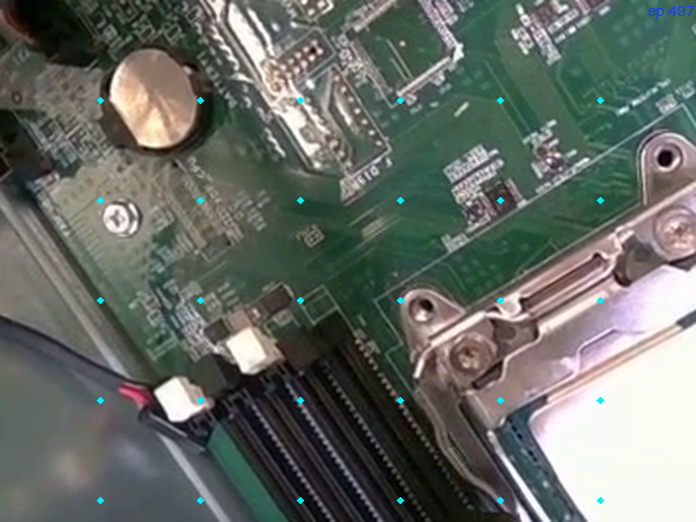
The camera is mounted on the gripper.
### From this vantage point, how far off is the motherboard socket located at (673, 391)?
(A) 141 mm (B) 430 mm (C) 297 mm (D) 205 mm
A

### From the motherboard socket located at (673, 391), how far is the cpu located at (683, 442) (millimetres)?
11 mm

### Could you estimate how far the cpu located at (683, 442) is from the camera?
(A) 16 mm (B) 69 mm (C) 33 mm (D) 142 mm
D

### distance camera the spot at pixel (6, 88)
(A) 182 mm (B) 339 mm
A

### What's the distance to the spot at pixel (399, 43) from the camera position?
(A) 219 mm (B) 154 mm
B

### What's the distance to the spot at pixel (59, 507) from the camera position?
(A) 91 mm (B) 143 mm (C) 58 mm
B

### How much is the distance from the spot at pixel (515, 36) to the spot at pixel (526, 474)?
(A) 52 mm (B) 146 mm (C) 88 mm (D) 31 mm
C

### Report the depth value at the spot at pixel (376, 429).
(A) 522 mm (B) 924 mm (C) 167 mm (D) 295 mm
C

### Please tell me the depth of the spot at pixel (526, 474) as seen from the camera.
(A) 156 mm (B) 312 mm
A

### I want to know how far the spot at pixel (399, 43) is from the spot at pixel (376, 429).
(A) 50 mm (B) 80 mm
B

